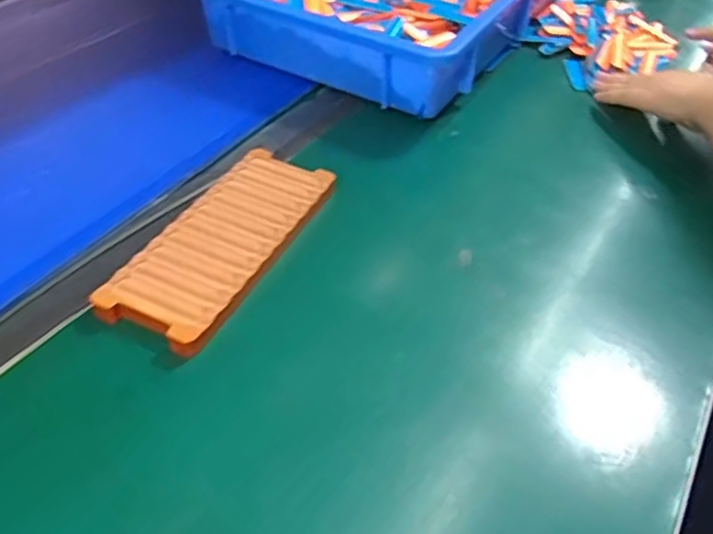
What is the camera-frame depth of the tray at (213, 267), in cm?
45.0
